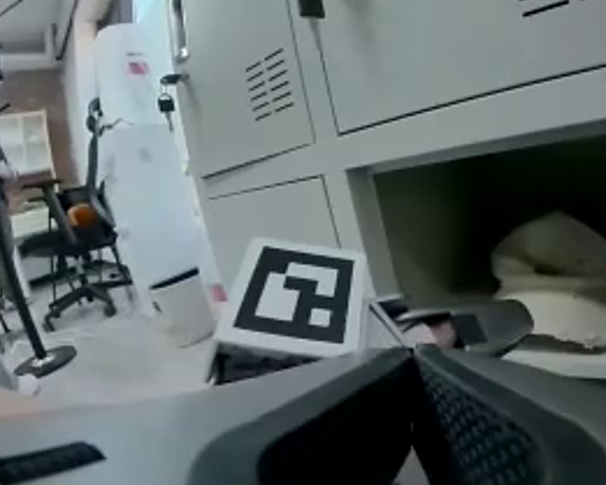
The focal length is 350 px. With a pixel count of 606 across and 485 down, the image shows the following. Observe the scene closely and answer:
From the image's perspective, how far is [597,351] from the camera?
0.24 metres

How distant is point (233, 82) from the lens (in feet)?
1.24

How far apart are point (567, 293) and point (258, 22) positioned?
407 mm

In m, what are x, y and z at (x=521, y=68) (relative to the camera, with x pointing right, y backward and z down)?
(0.123, -0.159, -0.100)

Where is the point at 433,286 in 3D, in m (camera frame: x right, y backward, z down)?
(0.157, -0.420, 0.059)

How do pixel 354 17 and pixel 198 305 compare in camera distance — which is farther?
pixel 198 305

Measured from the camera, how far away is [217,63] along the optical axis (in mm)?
394

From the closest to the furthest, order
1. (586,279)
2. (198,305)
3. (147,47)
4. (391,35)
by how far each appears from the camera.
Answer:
(391,35), (586,279), (198,305), (147,47)

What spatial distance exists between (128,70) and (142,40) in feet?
0.48

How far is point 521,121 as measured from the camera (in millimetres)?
170

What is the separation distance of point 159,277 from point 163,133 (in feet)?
1.84

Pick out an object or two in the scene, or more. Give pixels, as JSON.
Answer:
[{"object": "office chair", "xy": [84, 228]}]

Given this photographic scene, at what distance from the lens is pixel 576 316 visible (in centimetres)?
25.4

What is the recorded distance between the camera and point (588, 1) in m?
0.12

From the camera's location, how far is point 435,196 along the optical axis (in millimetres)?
421

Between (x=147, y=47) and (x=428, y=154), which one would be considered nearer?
(x=428, y=154)

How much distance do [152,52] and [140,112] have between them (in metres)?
0.26

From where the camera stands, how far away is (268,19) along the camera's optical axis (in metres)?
0.31
